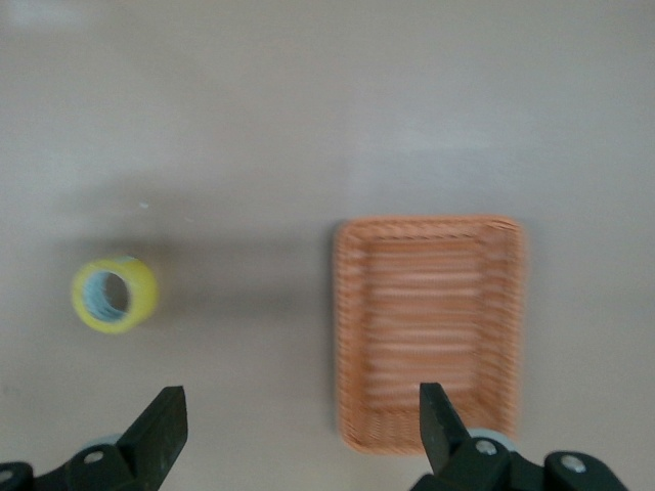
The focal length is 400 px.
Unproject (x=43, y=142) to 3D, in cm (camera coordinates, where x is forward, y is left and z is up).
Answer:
(59.7, 43.6, 15.9)

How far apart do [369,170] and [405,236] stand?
108 mm

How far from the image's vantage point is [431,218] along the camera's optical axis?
523mm

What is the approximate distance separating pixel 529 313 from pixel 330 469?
39.7 cm

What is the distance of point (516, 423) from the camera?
606 millimetres

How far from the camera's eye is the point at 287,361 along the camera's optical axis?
0.617 metres

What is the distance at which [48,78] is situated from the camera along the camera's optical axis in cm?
58.3

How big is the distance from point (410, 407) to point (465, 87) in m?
0.479

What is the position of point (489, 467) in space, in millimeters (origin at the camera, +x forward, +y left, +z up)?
(96, -39, -54)

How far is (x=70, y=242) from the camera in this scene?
616 mm

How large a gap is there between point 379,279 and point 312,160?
0.656 ft

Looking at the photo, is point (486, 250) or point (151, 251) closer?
point (486, 250)

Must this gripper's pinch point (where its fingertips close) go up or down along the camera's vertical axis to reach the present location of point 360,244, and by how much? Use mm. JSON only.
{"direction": "up", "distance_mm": 63}

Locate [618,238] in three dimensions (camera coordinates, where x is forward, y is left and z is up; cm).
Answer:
(55.8, -41.0, 1.2)

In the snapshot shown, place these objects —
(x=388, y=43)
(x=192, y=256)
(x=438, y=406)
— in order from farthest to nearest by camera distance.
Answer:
(x=192, y=256), (x=388, y=43), (x=438, y=406)

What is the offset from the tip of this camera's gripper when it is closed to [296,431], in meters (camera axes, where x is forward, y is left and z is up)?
(0.467, 0.043, -0.235)

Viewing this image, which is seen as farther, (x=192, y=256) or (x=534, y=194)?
(x=192, y=256)

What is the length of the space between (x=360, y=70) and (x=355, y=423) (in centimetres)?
50.9

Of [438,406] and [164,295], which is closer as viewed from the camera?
[438,406]

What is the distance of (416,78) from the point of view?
0.547 meters

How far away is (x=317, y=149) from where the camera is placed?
0.570 metres

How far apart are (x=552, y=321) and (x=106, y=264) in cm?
65.7

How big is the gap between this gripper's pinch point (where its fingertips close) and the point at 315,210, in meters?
0.434

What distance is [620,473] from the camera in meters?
0.606

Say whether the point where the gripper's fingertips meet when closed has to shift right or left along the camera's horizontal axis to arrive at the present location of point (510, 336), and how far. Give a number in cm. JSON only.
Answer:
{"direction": "right", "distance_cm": 25.3}

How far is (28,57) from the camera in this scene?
581 mm

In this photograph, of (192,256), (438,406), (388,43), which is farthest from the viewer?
(192,256)
